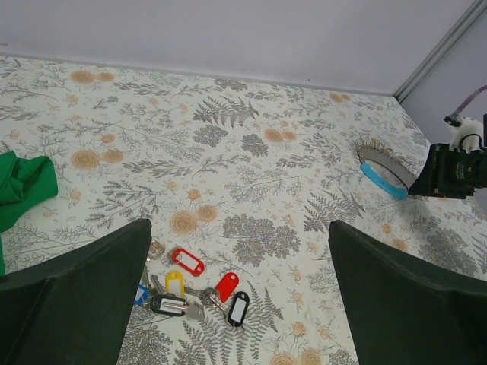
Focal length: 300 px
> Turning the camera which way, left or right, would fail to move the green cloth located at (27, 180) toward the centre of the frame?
right
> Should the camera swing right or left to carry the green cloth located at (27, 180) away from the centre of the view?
right
